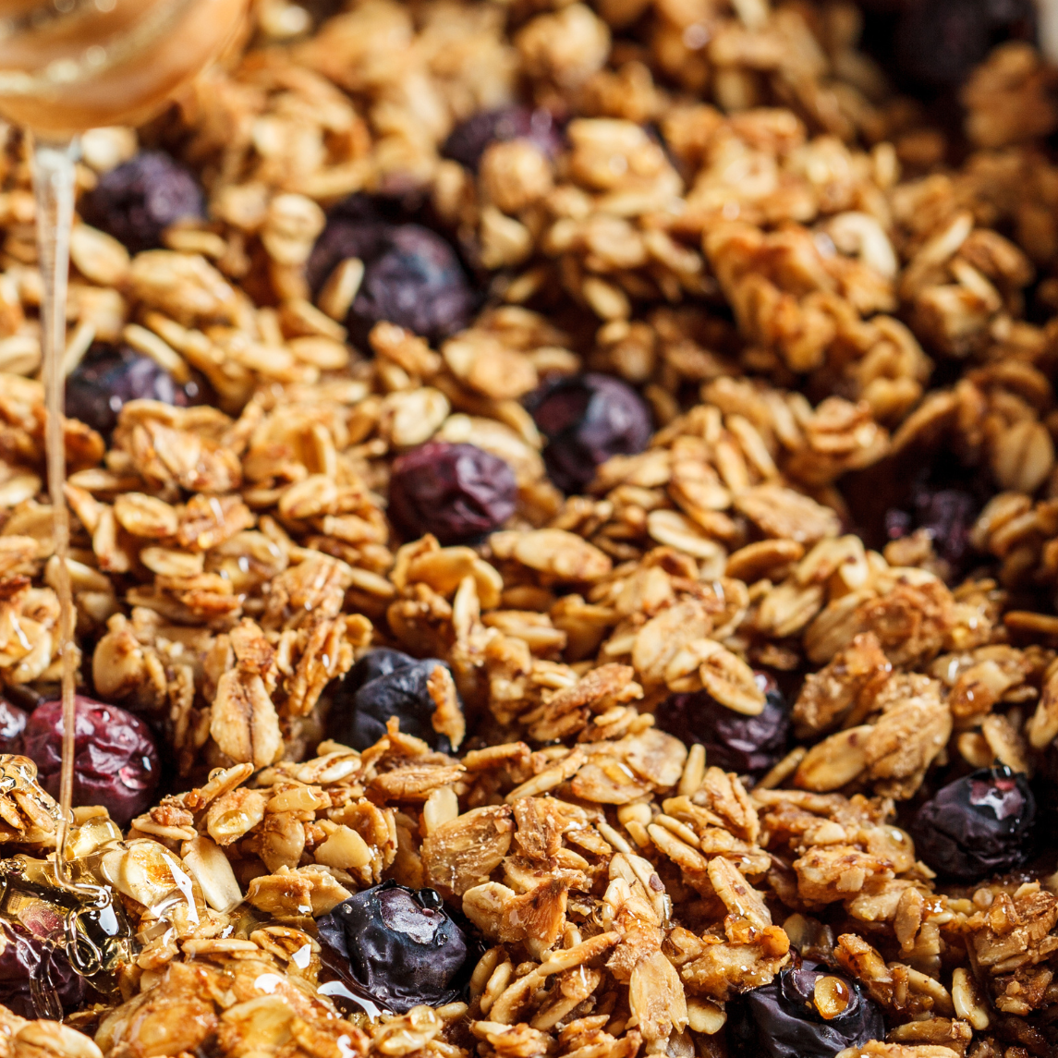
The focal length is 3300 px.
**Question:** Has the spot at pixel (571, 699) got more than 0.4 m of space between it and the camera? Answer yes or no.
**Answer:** No.

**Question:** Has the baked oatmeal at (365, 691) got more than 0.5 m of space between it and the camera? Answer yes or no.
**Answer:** No.

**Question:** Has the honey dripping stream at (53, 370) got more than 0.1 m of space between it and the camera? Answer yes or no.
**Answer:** Yes.

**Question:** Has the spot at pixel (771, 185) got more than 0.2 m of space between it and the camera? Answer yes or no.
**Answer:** Yes.

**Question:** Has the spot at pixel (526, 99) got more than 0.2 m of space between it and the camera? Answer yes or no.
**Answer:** Yes.

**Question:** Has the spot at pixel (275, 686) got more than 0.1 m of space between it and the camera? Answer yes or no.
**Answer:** Yes.

